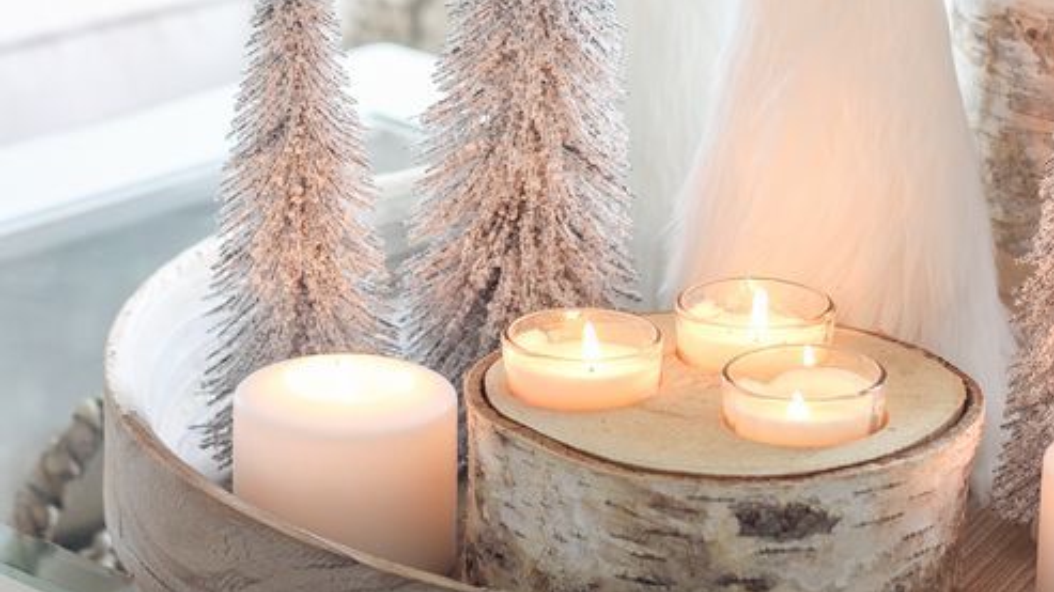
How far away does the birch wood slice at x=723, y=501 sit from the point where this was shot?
I'd estimate 104.5 centimeters.
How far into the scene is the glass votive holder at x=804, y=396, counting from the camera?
Close to 108.0 centimeters.
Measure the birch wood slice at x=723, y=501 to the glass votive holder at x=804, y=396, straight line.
Straight line: 5.1 centimeters.
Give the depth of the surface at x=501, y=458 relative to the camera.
It's 108.2 centimeters away.
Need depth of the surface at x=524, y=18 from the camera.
That's 117.5 centimeters.
